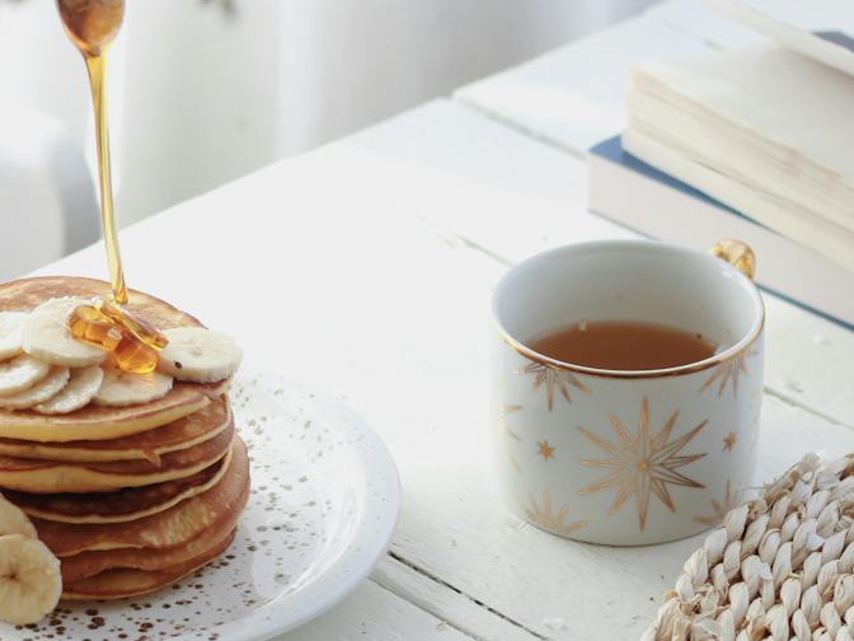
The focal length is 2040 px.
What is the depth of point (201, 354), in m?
0.98
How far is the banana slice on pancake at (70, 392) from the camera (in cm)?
95.1
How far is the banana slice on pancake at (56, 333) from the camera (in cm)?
97.3
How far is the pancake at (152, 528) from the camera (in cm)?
96.4
